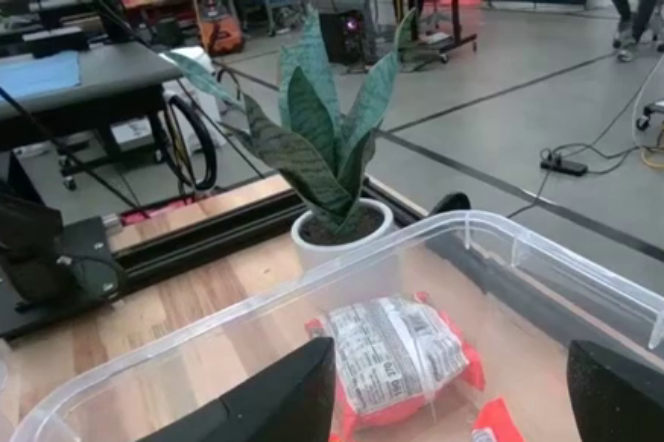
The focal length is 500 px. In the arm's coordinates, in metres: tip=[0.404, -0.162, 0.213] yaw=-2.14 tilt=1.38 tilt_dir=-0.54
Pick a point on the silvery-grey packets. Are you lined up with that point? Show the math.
Silvery-grey packets: at (389, 357)
Spot straight below the gripper: below the picture
Error right in the picture ~ -0.042 m
Error up in the picture ~ 0.197 m
Picture right, in the arm's axes = (cos(yaw), sin(yaw)) = (cos(-2.14), sin(-2.14)) = (-0.539, -0.842)
Picture up, in the arm's axes = (-sin(yaw), cos(yaw)) = (0.842, -0.539)
Move = error right * picture right + error up * picture up = -0.042 * (-0.539, -0.842) + 0.197 * (0.842, -0.539) = (0.189, -0.071) m
Target = tip + move = (0.404, -0.162) + (0.189, -0.071) = (0.593, -0.233) m
Length of the move = sqrt(0.189**2 + (-0.071)**2) = 0.202 m
Lined up (within 0.02 m)? 0.202 >= 0.02, so no
